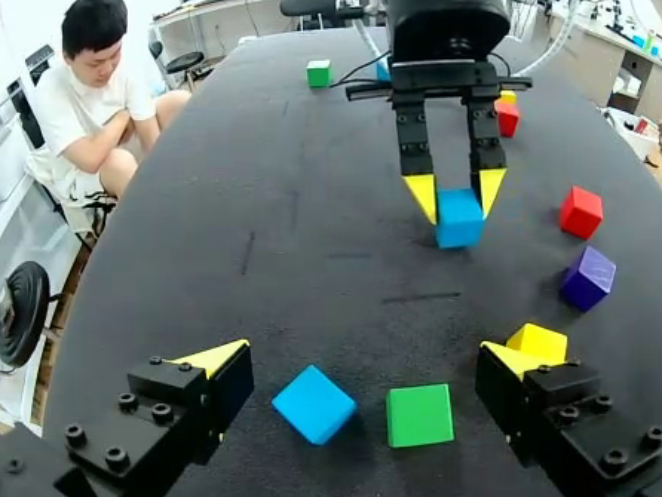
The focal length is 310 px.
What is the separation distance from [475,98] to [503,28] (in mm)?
62

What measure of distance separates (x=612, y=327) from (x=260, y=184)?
0.33 meters

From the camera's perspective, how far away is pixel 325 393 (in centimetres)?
14.4

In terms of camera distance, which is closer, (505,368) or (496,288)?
(505,368)

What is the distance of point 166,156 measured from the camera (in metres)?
0.34

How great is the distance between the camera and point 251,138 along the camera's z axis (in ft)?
1.09

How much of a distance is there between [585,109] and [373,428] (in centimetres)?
53.4

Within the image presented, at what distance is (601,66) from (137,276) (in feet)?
7.50

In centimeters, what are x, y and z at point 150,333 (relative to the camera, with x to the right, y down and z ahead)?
(-13.7, 6.4, 20.2)

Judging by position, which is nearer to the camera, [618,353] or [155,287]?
[618,353]

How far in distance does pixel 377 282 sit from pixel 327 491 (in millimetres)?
140

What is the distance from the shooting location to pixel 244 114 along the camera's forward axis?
37.1 centimetres

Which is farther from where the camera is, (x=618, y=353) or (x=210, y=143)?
(x=210, y=143)

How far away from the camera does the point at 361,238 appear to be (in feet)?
0.77

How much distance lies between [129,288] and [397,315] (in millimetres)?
217

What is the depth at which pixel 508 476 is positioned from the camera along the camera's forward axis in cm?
12.2

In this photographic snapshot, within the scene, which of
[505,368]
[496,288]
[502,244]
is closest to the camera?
[505,368]

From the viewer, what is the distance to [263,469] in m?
0.14

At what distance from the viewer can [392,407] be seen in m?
0.14

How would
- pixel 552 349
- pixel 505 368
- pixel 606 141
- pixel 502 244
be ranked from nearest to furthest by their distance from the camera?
1. pixel 505 368
2. pixel 552 349
3. pixel 502 244
4. pixel 606 141

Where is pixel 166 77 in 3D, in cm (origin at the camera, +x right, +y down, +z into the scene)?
(-140.2, -137.2, 205.2)

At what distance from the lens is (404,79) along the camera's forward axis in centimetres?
18.0

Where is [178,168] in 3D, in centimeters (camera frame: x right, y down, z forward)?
(-17.5, -8.8, 31.8)
